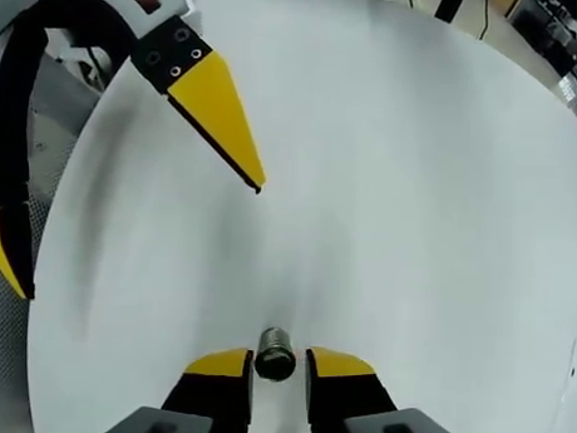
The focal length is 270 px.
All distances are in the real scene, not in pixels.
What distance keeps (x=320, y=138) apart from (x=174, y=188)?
0.105 metres

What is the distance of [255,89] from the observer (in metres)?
0.194

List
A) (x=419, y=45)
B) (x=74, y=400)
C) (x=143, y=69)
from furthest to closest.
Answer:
(x=419, y=45) → (x=74, y=400) → (x=143, y=69)

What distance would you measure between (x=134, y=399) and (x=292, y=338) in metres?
0.110

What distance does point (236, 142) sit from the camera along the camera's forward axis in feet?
0.290

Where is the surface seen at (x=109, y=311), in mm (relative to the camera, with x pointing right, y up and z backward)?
(-113, -59, -133)

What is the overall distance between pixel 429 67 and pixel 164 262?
31.1 cm

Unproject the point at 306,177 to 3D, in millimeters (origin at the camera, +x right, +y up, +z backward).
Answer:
(12, 25, -171)

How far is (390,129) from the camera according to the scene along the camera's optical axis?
191 mm

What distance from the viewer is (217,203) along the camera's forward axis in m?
0.161

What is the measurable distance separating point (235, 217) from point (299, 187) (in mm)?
44

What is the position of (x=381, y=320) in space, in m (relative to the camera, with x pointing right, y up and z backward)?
(0.057, -0.062, -0.145)

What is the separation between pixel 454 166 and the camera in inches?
7.34

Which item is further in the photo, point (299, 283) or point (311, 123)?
point (311, 123)

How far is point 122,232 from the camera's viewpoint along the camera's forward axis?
0.494ft

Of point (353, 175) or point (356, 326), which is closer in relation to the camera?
point (356, 326)

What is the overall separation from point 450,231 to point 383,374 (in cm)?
10.9

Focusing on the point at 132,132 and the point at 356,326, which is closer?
the point at 356,326

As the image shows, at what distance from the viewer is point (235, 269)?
14.9 centimetres

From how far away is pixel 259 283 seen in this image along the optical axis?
14.8 centimetres

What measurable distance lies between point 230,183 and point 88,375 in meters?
0.167

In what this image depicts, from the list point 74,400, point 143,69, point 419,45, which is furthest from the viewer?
point 419,45

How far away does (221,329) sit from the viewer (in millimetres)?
137
